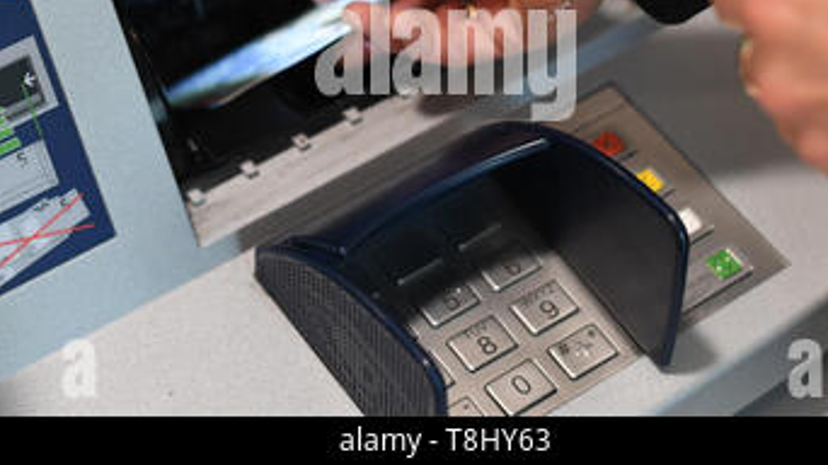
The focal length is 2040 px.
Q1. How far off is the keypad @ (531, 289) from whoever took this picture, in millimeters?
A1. Roughly 761 millimeters from the viewpoint.

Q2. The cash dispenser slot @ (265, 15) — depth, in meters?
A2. It's about 0.789 meters away.

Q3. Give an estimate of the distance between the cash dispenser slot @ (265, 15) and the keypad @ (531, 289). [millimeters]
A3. I'd say 147 millimeters.

